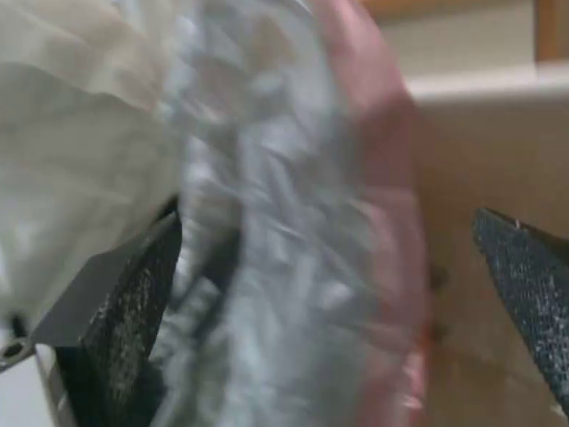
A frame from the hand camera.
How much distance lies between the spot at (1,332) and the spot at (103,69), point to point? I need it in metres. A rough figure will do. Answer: approximately 0.20 m
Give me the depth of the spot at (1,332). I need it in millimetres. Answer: approximately 315 mm
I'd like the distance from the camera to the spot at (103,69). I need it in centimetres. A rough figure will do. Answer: approximately 35 cm
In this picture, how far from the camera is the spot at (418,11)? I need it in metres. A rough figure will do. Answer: approximately 0.31 m
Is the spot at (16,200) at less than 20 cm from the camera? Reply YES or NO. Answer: NO
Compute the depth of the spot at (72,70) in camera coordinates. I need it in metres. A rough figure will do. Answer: approximately 0.33 m
